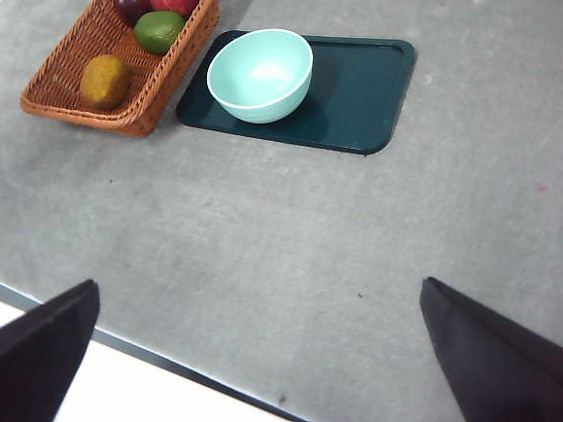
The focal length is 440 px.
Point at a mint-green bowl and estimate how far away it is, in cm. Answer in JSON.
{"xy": [262, 73], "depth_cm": 53.1}
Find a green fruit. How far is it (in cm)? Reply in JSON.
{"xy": [158, 29], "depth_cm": 57.0}
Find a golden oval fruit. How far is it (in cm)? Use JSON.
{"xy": [104, 81], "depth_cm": 55.0}
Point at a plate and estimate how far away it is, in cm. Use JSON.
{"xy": [369, 90], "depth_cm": 49.7}
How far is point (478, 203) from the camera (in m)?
0.40
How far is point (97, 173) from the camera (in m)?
0.54
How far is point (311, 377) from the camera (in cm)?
36.1
